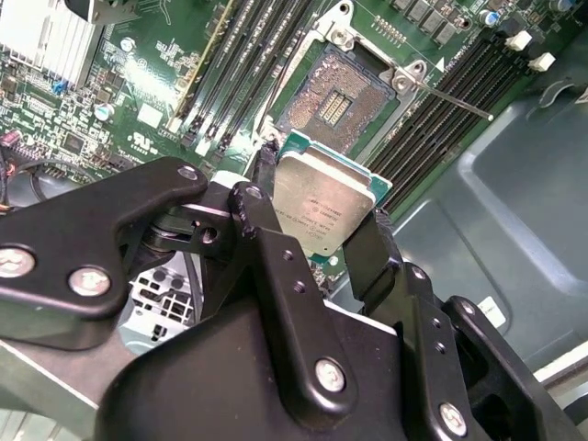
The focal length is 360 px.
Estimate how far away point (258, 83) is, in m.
0.22
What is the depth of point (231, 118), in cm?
22.9
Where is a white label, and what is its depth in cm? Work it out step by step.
Position in the image: (489, 303)
Endpoints: (484, 300), (501, 325)
Size in pixels = √((501 - 484)² + (325 - 300)²) = 30 px
Actual size ≈ 1.4 cm
Depth = focal length · actual size / size in pixels = 360 · 1.4 / 30 = 16.8 cm
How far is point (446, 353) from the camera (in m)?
0.09
